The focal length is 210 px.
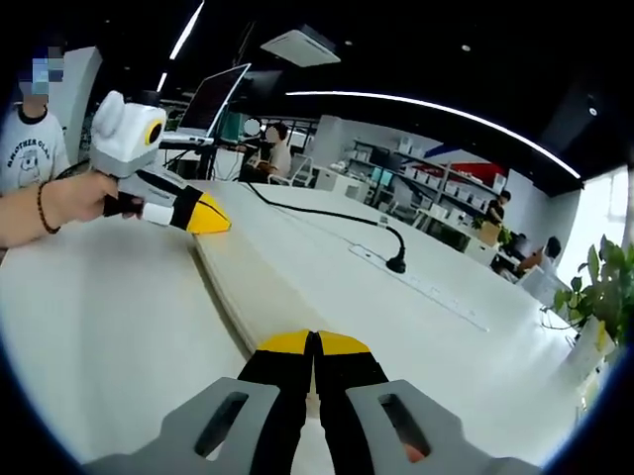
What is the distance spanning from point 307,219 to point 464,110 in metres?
3.693

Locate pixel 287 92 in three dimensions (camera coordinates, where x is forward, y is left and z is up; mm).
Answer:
(4175, 639, 3518)

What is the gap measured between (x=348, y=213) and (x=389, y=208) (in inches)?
141.58

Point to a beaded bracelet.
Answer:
(42, 206)

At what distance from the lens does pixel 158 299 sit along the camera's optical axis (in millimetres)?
132

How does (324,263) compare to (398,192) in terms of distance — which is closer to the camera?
(324,263)

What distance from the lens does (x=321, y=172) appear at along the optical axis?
3.317m

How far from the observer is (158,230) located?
224mm

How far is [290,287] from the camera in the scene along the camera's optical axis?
16.4 cm

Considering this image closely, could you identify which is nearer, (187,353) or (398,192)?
(187,353)

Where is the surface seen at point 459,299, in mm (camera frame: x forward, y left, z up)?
(302, -264, -114)

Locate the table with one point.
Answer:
(109, 327)

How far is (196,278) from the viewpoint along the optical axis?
17.6cm

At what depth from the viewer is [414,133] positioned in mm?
4262

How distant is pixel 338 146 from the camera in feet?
16.426

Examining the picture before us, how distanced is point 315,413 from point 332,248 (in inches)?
10.83

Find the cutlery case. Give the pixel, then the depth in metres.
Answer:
[261,295], 0.146 metres

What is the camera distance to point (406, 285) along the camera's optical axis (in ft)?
0.987

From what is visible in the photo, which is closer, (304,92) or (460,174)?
(460,174)

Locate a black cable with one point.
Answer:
(396, 264)

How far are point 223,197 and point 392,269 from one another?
0.381 m
